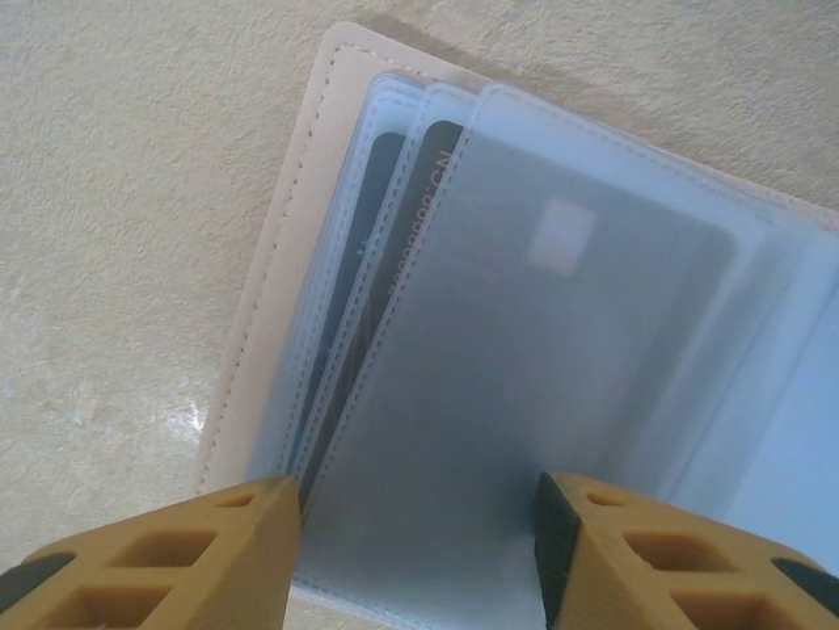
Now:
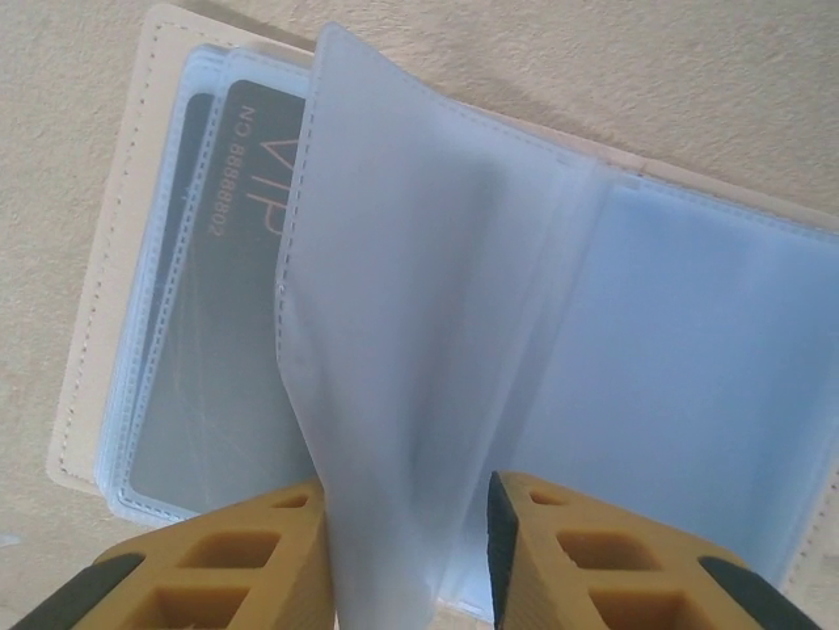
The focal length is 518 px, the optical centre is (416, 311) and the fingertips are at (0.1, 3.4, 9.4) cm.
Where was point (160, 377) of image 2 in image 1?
[321, 444]
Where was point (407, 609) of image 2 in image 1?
out of view
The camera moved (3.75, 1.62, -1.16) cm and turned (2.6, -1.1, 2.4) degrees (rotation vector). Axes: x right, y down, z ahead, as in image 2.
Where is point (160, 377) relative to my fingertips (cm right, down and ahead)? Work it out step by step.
In image 1: (321, 444)
Lens distortion: small
Corrected for the turn = (321, 444) rotated by (-2.6, 1.1, -2.4) degrees = (336, 473)
Parallax in x = 336 - 160 = 176 px
Pixels from centre = 336 - 416 = -80 px
Depth = (focal length · move right - pixels from centre · move ahead) / parallax = (518 · 3.75 - (-80) · (-1.16)) / 176 = (1942.5 - 92.8) / 176 = 1849.7 / 176 = 10.5 cm
Right of the camera = (x - centre x) · depth / focal length = (160 - 416) · 10.5 / 518 = -5.2 cm
Down from the camera = (y - centre y) · depth / focal length = (377 - 311) · 10.5 / 518 = 1.3 cm
From the fingertips = (right, down, depth) - fingertips = (-5.2, 1.3, 10.5) - (0.1, 3.4, 9.4) = (-5.3, -2.1, 1.1) cm
Between the fingers? no
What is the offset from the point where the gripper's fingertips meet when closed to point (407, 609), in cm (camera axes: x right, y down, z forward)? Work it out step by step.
In image 1: out of view, so can't triangulate
Depth ≈ 10.4 cm
Right of the camera = (x - centre x) · depth / focal length = (407 - 416) · 10.4 / 518 = -0.2 cm
Down from the camera = (y - centre y) · depth / focal length = (609 - 311) · 10.4 / 518 = 6.0 cm
From the fingertips = (right, down, depth) - fingertips = (-0.2, 6.0, 10.4) - (0.1, 3.4, 9.4) = (-0.3, 2.6, 1.0) cm
Between the fingers? no
